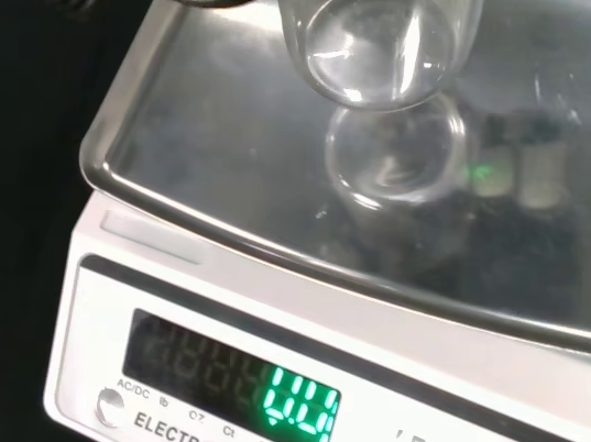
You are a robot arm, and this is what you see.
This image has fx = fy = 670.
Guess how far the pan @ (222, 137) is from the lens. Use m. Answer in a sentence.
In camera coordinates, the pan @ (222, 137) has a depth of 0.222 metres.
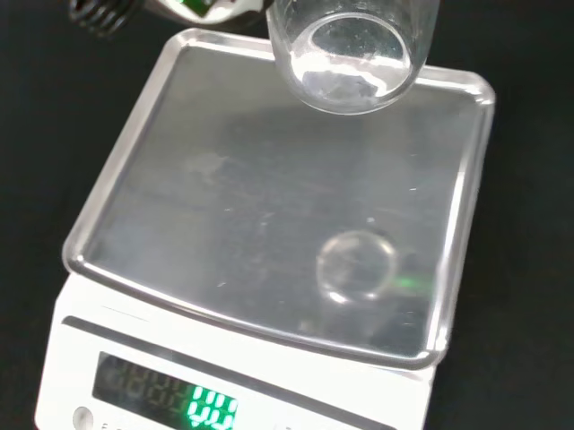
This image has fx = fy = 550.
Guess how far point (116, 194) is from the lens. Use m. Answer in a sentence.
In camera coordinates, point (116, 194) has a depth of 0.293 metres.
